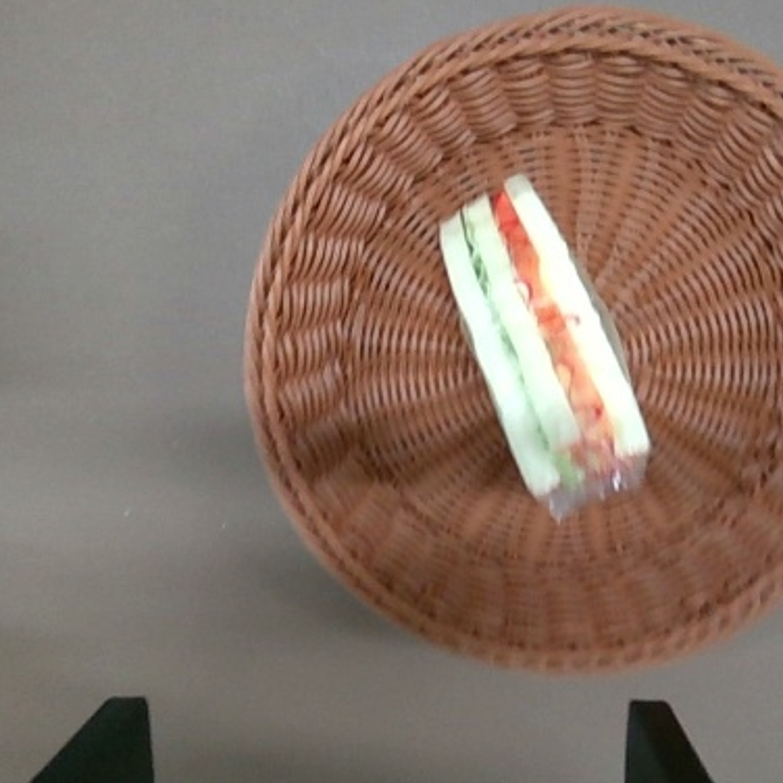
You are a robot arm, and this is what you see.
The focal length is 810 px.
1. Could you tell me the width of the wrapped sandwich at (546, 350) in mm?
51
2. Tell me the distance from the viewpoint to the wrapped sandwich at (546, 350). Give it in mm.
309
